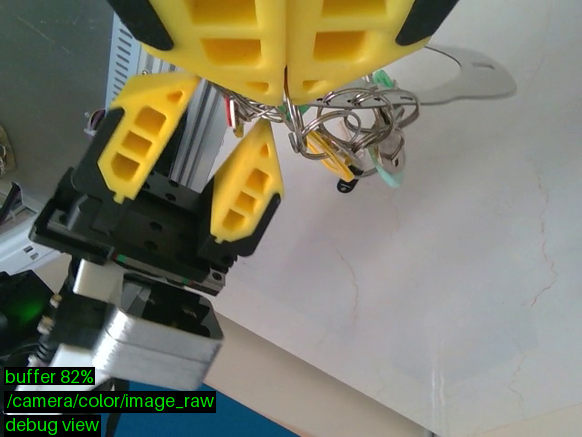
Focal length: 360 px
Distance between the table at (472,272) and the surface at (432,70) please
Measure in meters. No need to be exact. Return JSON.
{"result_m": 0.28}
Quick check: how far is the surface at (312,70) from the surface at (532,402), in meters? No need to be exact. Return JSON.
{"result_m": 0.77}
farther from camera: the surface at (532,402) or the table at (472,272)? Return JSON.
{"result": "surface at (532,402)"}
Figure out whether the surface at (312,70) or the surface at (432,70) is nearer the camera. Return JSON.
{"result": "surface at (312,70)"}
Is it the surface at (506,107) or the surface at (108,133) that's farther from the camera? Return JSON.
{"result": "surface at (506,107)"}
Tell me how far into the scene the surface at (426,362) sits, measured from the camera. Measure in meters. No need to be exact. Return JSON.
{"result_m": 0.64}
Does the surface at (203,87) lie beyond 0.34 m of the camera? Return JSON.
{"result": true}
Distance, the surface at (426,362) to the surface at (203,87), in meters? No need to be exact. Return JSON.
{"result_m": 0.58}
